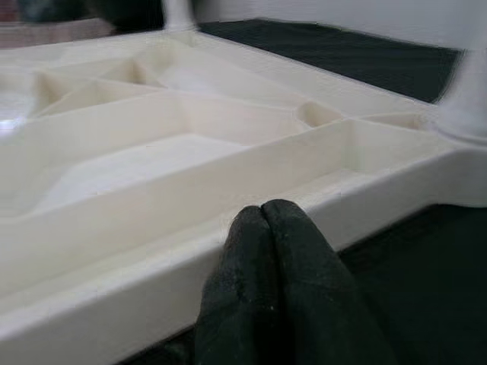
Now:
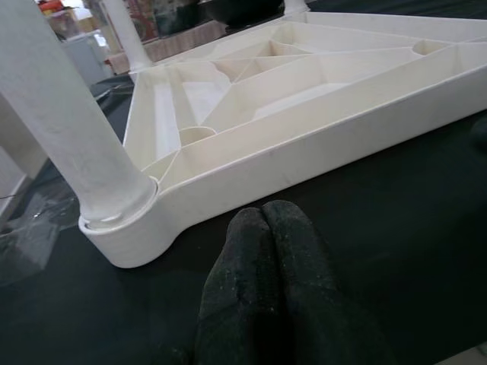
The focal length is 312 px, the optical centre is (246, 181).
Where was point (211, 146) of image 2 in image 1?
out of view
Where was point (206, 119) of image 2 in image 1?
out of view
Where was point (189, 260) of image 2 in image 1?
out of view
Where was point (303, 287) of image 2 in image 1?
on the gripper
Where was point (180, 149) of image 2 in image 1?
out of view
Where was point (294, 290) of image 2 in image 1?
on the gripper
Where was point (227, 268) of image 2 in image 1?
on the gripper
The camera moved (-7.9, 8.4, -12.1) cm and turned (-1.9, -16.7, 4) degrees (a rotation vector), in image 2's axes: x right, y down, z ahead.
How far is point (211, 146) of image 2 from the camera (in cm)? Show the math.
Match in image 1: out of view, so can't triangulate
Depth by eye ≈ 20.4 cm
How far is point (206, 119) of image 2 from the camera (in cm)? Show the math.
Match in image 1: out of view, so can't triangulate
Depth by eye ≈ 26.2 cm
